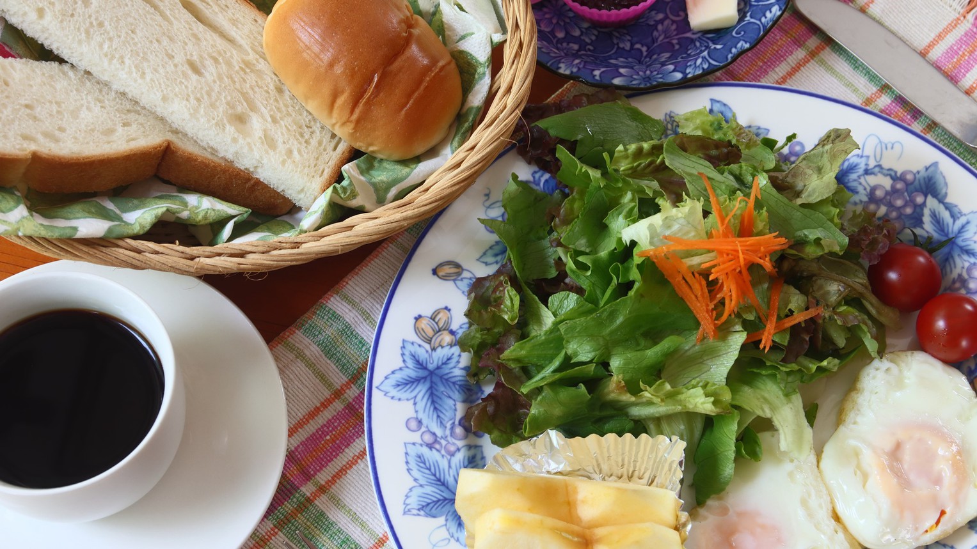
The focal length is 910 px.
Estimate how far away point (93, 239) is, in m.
0.334
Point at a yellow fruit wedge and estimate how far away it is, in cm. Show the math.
Pixel: (509, 495)
Edges: (454, 495), (567, 497)
Span in pixels = sqrt((567 - 454)^2 + (497 - 495)^2) = 113 px
Real span: about 3.9 cm
Distance = focal length * real span / span in pixels = 910 * 3.9 / 113 = 31.4 cm
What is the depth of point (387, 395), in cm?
35.0
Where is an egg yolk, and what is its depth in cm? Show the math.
Pixel: (919, 475)
Edges: (913, 425), (925, 530)
Span in pixels = sqrt((925 - 913)^2 + (530 - 425)^2) = 106 px
Real span: about 3.9 cm
Distance = focal length * real span / span in pixels = 910 * 3.9 / 106 = 33.5 cm
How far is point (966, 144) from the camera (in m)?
0.393
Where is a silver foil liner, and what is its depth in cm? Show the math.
Pixel: (601, 461)
Edges: (501, 450), (681, 469)
Span in pixels = sqrt((681 - 501)^2 + (469 - 450)^2) = 181 px
Real span: about 6.5 cm
Distance = focal length * real span / span in pixels = 910 * 6.5 / 181 = 32.7 cm
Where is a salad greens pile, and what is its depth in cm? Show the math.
Pixel: (631, 313)
Edges: (459, 340), (893, 235)
Span in pixels = sqrt((893 - 459)^2 + (340 - 235)^2) = 447 px
Real span: about 16.8 cm
Distance = focal length * real span / span in pixels = 910 * 16.8 / 447 = 34.2 cm
